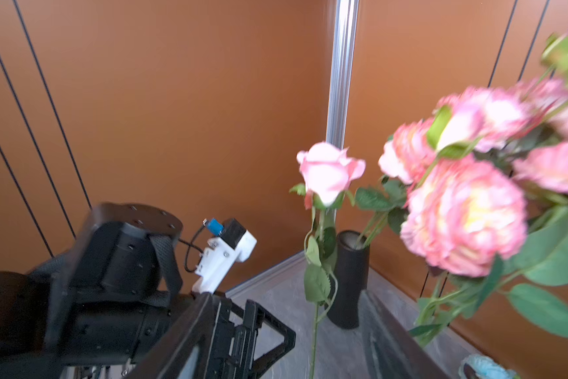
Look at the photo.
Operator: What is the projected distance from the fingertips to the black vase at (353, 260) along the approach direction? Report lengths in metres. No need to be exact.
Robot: 0.28 m
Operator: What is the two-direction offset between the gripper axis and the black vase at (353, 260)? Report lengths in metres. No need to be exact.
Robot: right 0.14 m, down 0.27 m
